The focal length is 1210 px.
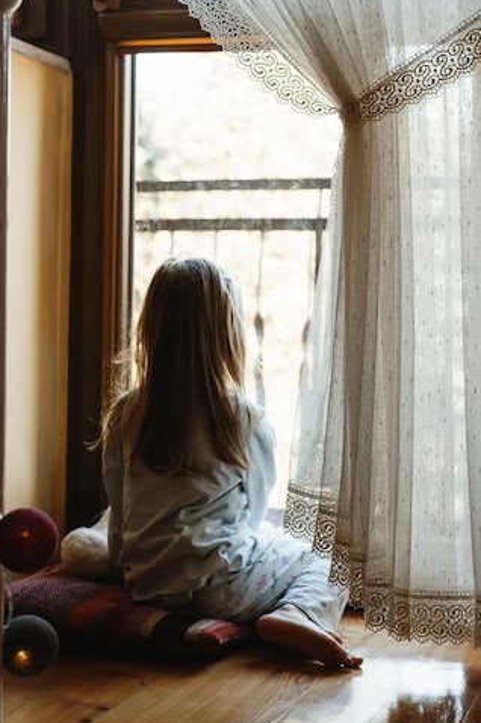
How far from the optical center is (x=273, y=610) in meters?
2.19

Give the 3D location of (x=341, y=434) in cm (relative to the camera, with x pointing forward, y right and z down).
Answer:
(198, 16, 12)

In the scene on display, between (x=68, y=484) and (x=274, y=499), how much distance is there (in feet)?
1.41

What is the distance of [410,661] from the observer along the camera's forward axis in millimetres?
2016

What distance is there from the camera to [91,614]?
6.88 ft

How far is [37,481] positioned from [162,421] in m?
0.41

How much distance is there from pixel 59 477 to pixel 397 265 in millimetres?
979

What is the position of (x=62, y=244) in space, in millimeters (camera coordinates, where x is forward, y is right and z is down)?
(2527, -371, -245)

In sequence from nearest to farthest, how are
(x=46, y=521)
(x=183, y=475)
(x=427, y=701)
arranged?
(x=46, y=521) < (x=427, y=701) < (x=183, y=475)

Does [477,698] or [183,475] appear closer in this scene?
[477,698]

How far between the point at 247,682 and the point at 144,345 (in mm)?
663

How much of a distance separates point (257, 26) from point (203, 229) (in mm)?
627

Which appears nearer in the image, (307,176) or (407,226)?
(407,226)

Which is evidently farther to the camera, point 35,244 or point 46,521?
point 35,244

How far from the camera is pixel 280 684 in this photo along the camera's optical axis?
190 centimetres

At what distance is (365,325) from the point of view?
6.32 ft

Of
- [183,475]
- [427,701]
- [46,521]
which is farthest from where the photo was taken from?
[183,475]

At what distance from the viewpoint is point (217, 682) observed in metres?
1.91

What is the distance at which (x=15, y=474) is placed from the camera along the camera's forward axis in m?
2.39

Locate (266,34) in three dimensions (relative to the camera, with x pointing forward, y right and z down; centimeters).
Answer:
(193, 4, -52)

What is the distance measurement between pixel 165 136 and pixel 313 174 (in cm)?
33

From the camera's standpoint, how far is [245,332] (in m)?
2.32

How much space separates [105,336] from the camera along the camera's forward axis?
8.25 feet
